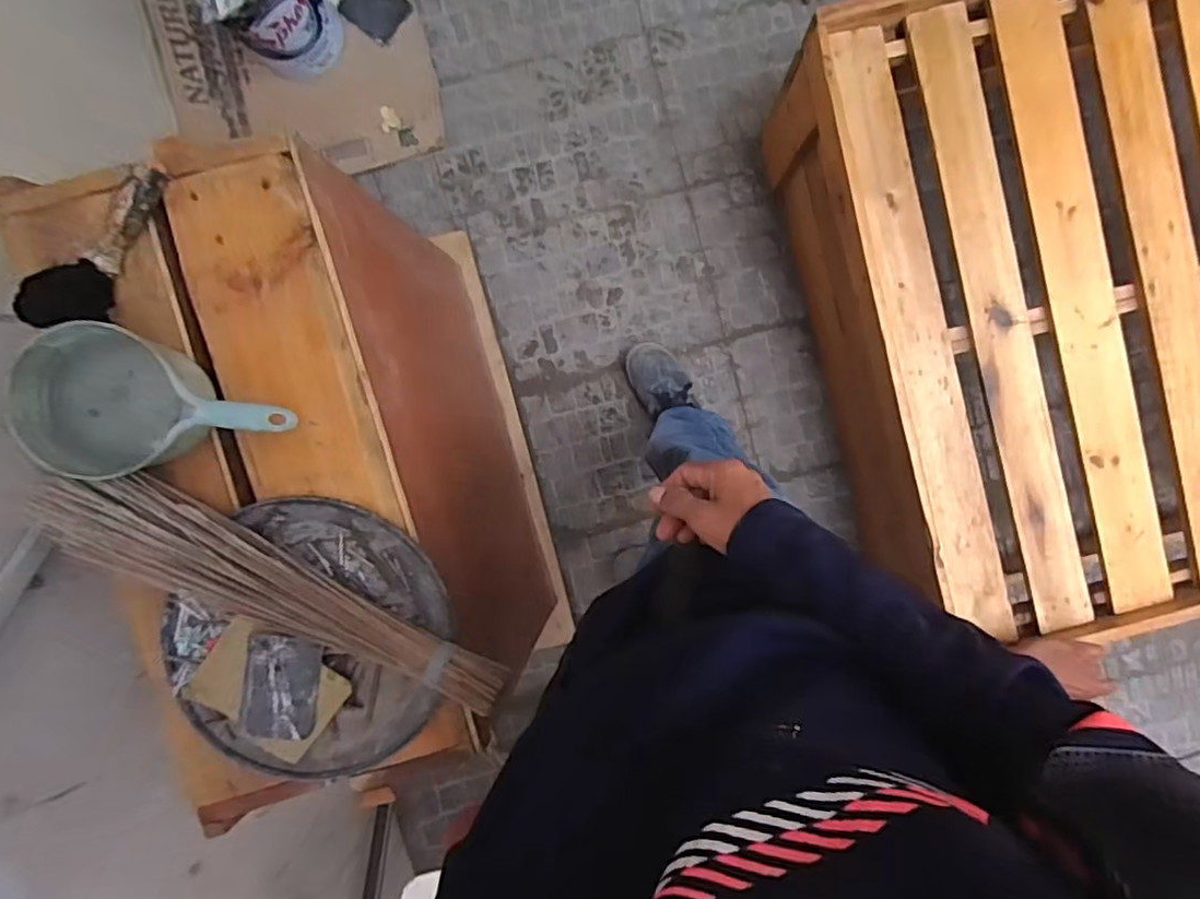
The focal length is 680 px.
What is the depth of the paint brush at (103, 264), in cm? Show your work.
Edge pixels: (166, 176), (19, 322)
Actual size across the view ≈ 20.3 cm
Apparent size = sqrt((166 - 19)^2 + (322 - 176)^2) = 207 px
Depth = focal length * actual size / apparent size = 680 * 20.3 / 207 = 66.7 cm
